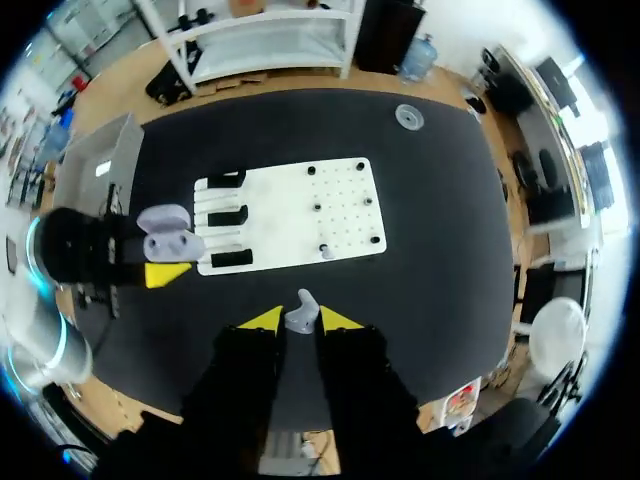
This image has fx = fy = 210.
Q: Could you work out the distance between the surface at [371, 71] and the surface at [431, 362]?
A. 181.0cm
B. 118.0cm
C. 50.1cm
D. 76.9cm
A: A.
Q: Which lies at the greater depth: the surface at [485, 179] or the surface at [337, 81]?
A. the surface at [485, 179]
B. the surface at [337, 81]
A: B.
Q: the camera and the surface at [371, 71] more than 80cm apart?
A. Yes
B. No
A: A.
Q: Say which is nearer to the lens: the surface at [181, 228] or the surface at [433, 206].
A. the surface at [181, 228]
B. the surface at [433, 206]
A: A.
